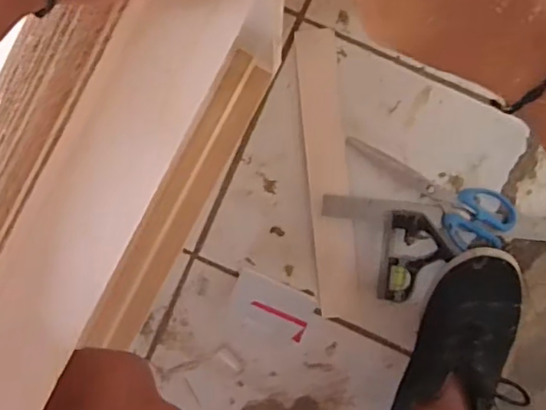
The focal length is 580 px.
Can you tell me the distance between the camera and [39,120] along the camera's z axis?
0.271 metres

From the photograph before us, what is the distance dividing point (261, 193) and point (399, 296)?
195 mm

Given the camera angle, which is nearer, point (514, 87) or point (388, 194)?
point (514, 87)

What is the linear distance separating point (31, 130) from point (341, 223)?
0.447 meters

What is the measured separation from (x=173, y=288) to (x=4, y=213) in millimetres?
417

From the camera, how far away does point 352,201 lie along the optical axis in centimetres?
66.4

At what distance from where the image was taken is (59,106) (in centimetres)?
27.1

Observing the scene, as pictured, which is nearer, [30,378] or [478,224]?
[30,378]

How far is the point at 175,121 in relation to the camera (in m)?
0.286

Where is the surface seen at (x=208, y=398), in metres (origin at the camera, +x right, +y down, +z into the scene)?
(-0.076, 0.229, 0.685)

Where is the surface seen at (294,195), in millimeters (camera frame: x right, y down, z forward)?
(24, -11, 670)

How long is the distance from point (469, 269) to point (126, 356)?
36.9 cm

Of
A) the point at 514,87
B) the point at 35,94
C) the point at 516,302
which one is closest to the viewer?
the point at 514,87

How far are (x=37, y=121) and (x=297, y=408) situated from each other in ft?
1.683

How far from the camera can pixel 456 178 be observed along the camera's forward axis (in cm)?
66.7

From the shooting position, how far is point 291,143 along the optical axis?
0.667 meters

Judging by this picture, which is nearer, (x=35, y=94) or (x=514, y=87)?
(x=514, y=87)

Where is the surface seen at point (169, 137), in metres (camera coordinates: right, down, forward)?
(-0.051, -0.033, 0.286)

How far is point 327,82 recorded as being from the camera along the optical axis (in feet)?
2.168

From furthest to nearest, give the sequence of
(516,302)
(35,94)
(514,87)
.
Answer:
(516,302), (35,94), (514,87)

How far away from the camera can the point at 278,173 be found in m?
0.670

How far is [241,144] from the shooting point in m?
0.663

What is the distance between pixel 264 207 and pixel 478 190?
24.6 cm
